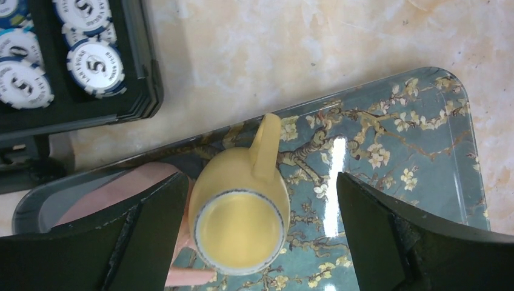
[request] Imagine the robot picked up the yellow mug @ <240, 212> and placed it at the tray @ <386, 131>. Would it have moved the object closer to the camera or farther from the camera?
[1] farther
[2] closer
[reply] [1] farther
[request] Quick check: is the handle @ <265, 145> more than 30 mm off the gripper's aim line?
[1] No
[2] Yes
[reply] [1] No
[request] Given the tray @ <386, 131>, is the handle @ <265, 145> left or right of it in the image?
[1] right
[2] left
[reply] [2] left
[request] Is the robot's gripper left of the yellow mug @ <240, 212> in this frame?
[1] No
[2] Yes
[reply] [1] No
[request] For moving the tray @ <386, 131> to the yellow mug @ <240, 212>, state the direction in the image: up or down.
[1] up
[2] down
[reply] [2] down
